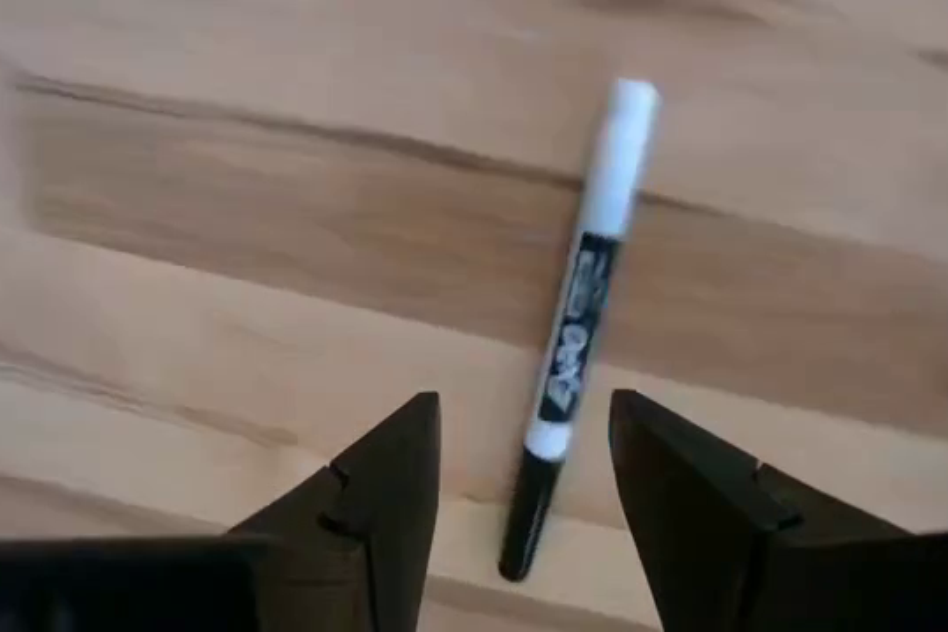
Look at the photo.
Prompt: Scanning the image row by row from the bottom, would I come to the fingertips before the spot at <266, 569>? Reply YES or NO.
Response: NO.

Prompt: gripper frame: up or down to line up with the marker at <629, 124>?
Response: In the gripper's own frame, pointing straight at the marker at <629, 124> requires the gripper to move up.

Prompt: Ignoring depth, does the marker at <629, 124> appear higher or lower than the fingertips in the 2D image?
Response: The marker at <629, 124> is higher in the 2D image.

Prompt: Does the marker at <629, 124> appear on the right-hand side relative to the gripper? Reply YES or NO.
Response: YES

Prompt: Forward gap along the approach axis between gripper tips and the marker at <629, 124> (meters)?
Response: The along-axis distance from the fingertips to the marker at <629, 124> works out to 0.030 m.

